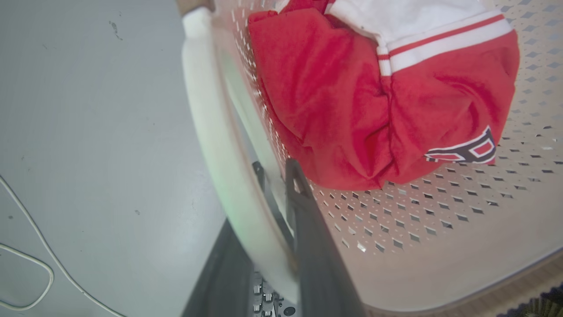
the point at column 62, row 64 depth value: 41.3 cm
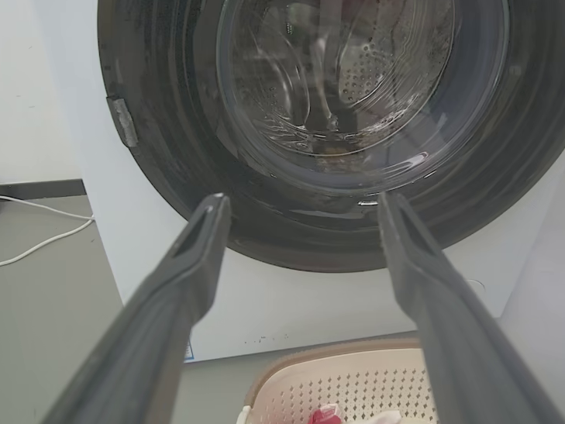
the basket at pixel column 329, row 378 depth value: 52.3 cm
